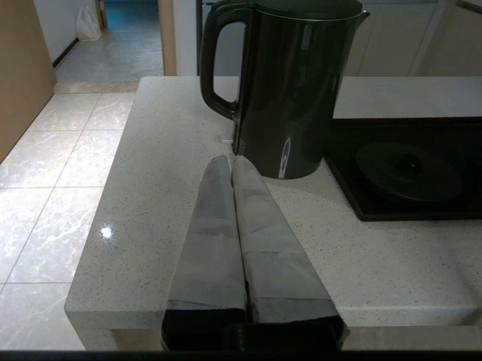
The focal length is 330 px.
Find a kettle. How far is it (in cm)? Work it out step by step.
Location: (289, 90)
Edges: (201, 52), (337, 97)
Apparent size = √((337 − 201)² + (97 − 52)²) = 143 px
Real size ≈ 18.4 cm
Depth = focal length × real size / apparent size = 330 × 18.4 / 143 = 42.5 cm
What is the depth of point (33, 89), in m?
2.468
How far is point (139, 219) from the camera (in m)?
0.419
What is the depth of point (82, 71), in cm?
335.1
